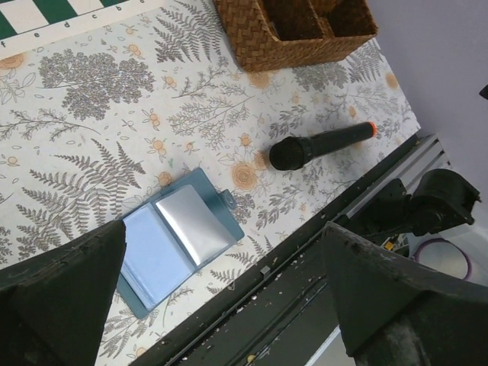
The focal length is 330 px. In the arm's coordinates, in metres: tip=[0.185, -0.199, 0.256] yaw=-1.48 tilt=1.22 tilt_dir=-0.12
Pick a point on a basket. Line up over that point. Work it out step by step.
Basket: at (287, 46)
Where the gripper would land: (112, 260)
Error right in the image ~ 0.188 m
Error up in the image ~ 0.291 m
Image right, in the arm's axes = (cos(yaw), sin(yaw)) = (cos(-1.48), sin(-1.48)) = (0.091, -0.996)
Image up, in the arm's axes = (-sin(yaw), cos(yaw)) = (0.996, 0.091)
Move = error right * image right + error up * image up = 0.188 * (0.091, -0.996) + 0.291 * (0.996, 0.091) = (0.307, -0.161) m
Goal = tip + move = (0.185, -0.199) + (0.307, -0.161) = (0.492, -0.360) m
Distance to move = sqrt(0.307**2 + (-0.161)**2) = 0.347 m
Lined up before moving (within 0.02 m)? 0.347 >= 0.02, so no
